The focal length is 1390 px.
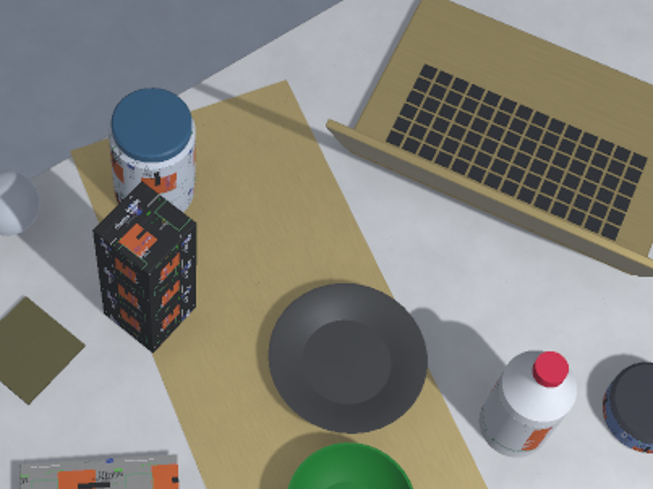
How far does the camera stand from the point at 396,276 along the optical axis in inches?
56.57

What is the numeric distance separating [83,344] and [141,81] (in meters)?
1.165

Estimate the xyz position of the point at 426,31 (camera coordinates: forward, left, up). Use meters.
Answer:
(1.556, -0.113, 0.240)

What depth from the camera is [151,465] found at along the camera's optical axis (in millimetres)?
1313

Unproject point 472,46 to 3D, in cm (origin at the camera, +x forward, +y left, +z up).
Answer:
(155.4, -16.3, 22.3)

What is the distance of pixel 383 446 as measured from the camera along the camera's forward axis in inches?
53.43

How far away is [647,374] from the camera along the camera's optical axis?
137.8cm

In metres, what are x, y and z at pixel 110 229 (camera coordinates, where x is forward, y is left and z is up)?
(1.214, 0.190, 0.014)

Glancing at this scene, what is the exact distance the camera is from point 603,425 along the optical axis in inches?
54.66

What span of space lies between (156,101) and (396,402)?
376mm

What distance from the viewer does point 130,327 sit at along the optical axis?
1.361 m

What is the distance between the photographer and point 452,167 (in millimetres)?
1483

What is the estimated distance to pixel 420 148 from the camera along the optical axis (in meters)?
1.491

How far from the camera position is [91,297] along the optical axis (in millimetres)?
1396
